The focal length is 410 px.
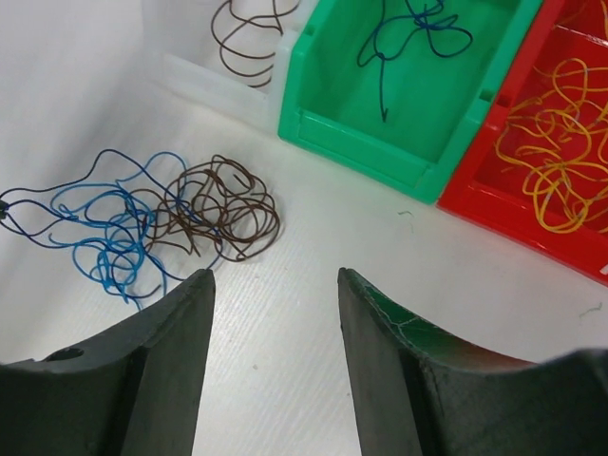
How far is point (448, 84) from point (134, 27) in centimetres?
27.9

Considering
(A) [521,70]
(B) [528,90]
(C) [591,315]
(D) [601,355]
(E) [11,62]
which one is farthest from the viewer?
(E) [11,62]

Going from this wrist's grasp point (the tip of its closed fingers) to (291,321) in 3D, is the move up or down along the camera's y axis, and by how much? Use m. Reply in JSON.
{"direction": "down", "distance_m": 0.053}

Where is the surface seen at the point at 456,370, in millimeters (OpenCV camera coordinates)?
(20, 19, 55)

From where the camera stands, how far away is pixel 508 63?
23.8 cm

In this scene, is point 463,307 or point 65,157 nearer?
point 463,307

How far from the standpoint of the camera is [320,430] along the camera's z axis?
0.292 metres

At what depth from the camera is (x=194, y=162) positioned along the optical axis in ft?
1.104

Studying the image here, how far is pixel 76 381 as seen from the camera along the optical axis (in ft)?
0.156

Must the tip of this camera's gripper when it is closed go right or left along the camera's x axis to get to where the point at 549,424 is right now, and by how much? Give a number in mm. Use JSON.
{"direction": "right", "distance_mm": 34}

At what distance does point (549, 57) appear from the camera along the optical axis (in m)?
0.307

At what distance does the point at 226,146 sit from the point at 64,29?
0.209m

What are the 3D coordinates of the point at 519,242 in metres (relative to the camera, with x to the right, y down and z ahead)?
(0.137, 0.010, 0.272)

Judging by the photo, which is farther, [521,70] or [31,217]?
[31,217]

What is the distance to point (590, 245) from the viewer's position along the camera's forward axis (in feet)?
0.821

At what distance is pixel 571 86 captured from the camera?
0.303 m

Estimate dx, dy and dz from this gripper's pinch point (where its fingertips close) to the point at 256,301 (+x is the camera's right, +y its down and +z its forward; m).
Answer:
(-0.026, 0.039, 0.163)

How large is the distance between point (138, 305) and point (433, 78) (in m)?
0.292

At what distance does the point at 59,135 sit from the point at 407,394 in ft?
1.284

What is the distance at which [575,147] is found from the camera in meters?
0.296

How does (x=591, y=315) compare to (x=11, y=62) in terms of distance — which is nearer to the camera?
(x=591, y=315)

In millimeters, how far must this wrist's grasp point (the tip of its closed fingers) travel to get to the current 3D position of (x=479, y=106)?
163

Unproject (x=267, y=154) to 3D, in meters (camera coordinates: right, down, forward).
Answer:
(-0.030, -0.059, 0.330)

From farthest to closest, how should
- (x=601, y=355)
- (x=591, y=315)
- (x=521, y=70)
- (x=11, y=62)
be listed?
(x=11, y=62) > (x=591, y=315) > (x=521, y=70) > (x=601, y=355)

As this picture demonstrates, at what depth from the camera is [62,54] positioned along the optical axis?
0.371m

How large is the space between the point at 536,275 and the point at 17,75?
477 millimetres

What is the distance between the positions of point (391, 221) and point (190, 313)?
22.6 centimetres
